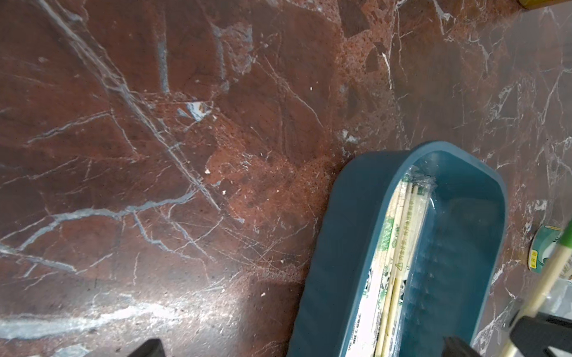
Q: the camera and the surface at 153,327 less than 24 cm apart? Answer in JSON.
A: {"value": true}
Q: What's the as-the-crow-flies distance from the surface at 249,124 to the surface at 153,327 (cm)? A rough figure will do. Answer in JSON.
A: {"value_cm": 13}
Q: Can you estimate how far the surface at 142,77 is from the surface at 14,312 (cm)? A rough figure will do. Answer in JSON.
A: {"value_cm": 12}
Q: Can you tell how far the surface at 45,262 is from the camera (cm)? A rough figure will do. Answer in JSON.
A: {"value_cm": 14}
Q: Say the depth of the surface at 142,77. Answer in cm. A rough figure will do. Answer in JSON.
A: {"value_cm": 15}
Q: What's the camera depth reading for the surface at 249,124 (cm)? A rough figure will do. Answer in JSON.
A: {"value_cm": 18}
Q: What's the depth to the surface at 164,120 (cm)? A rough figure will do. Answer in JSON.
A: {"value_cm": 15}
